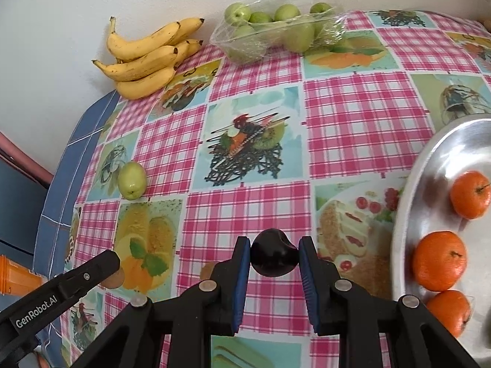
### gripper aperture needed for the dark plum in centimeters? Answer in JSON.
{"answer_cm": 2.5}

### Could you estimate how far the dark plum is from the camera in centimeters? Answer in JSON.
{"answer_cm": 11.6}

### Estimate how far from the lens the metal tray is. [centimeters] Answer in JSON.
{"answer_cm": 12.0}

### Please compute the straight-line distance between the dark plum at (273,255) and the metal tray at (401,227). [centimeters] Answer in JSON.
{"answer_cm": 7.9}

